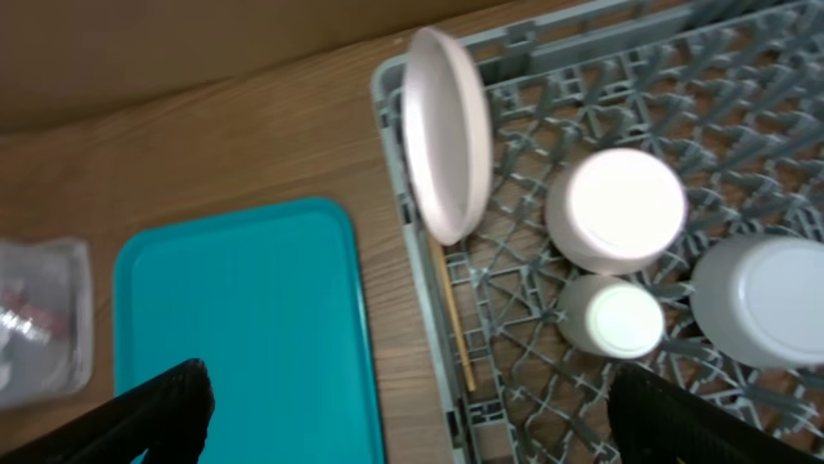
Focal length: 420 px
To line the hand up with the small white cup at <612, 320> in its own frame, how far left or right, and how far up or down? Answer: The sideways and vertical offset from the gripper's axis to the small white cup at <612, 320> is 6.2 inches right and 5.0 inches down.
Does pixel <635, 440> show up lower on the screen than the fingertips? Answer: Yes.
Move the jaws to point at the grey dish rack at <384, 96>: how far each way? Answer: You'd go 1.0 inches left and 0.8 inches up.
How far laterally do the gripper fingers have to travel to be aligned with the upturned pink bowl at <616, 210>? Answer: 7.0 inches right, approximately.
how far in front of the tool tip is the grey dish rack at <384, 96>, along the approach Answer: About 13.8 inches.
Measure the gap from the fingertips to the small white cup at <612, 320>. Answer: It's 11.0 inches.
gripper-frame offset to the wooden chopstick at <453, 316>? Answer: Move the gripper 1.7 inches right, 7.1 inches down and 10.8 inches forward.
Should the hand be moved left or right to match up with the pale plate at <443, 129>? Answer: I'd say right.
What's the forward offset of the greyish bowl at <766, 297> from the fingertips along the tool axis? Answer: Around 8.1 inches forward.
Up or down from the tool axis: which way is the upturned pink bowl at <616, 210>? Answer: Go down.
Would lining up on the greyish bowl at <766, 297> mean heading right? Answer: Yes.
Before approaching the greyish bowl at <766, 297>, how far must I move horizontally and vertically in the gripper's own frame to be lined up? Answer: To line the gripper up with the greyish bowl at <766, 297> in its own frame, it should move 11.1 inches right and 4.4 inches down.
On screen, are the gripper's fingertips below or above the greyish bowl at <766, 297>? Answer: In the image, the gripper's fingertips are below the greyish bowl at <766, 297>.
